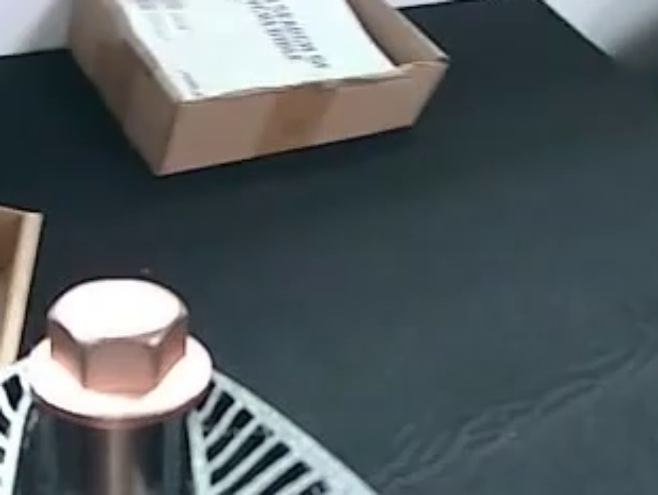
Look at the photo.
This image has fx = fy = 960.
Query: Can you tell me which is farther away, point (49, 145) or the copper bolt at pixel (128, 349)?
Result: Point (49, 145)
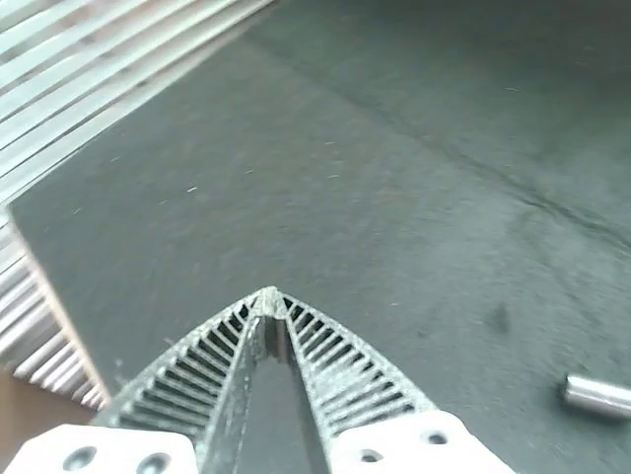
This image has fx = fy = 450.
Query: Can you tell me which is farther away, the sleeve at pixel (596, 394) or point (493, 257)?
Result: Point (493, 257)
